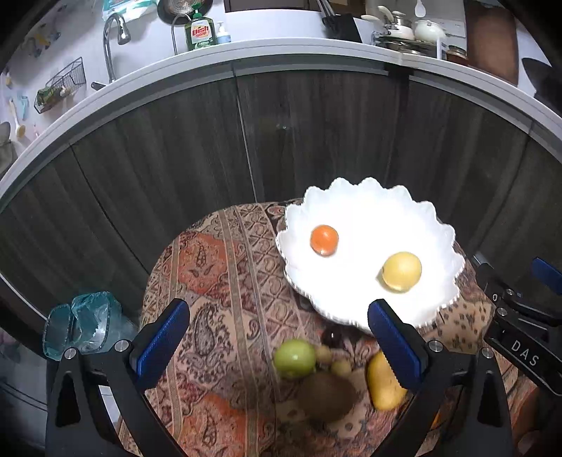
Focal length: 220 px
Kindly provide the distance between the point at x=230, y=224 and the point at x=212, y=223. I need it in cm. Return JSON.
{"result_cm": 4.1}

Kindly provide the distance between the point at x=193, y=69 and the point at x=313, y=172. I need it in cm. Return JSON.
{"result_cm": 39.2}

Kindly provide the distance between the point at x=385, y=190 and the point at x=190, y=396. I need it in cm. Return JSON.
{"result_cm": 45.2}

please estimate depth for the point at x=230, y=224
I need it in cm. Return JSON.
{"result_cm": 41.5}

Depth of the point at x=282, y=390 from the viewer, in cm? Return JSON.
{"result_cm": 20.9}

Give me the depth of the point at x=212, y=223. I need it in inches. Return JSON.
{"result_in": 16.6}

